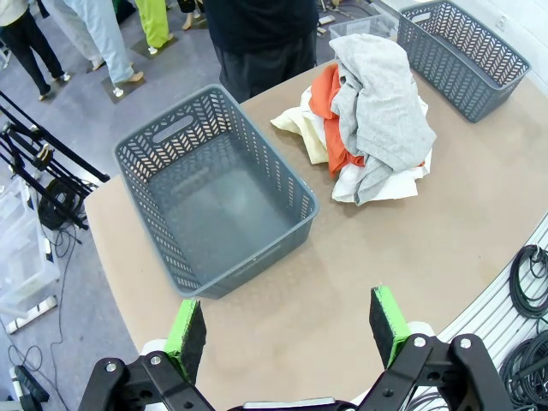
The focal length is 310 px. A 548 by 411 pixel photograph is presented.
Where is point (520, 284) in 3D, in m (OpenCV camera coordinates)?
(0.600, 0.190, 0.559)

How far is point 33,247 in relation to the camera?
1.50 m

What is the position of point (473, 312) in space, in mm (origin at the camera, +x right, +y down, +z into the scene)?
(443, 234, 550)

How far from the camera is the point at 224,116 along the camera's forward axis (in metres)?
0.57

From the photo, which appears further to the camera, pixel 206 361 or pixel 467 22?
pixel 467 22

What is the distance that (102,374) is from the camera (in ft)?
0.26

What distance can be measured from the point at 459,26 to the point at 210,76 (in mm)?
1626

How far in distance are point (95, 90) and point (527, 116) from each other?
102.30 inches

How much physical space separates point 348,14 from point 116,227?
2.40 m

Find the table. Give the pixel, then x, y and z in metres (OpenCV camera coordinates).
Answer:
[411, 248], at (0.239, 0.073, 0.492)

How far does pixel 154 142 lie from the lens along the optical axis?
20.79 inches

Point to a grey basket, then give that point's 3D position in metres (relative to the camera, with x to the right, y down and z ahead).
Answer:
[295, 184], at (0.034, -0.031, 0.437)

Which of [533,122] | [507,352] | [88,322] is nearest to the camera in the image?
[507,352]

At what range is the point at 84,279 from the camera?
56.09 inches

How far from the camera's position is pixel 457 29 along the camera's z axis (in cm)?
63.7

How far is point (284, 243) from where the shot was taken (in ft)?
1.40

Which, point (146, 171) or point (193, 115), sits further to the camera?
point (146, 171)

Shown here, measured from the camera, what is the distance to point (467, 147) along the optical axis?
1.832 ft

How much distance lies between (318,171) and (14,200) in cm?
209.3
